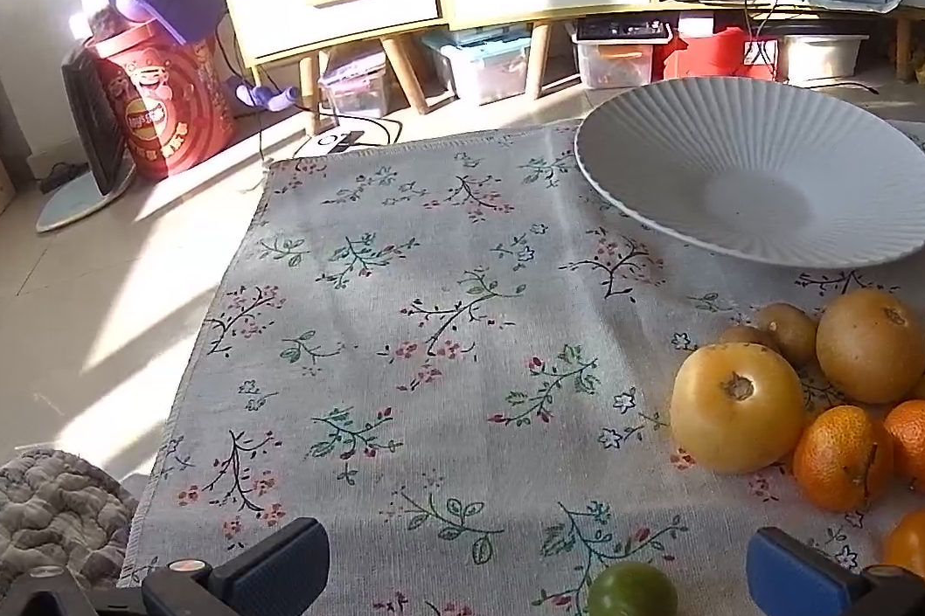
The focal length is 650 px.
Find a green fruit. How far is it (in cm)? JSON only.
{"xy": [633, 603], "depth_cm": 18.2}
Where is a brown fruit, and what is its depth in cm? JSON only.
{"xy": [871, 342], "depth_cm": 23.2}
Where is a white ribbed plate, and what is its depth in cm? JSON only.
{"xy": [744, 169], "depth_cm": 36.7}
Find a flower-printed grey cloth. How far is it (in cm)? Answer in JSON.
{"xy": [438, 354], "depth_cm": 28.2}
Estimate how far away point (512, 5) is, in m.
1.020
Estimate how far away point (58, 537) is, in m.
0.227
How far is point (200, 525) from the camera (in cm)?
22.3
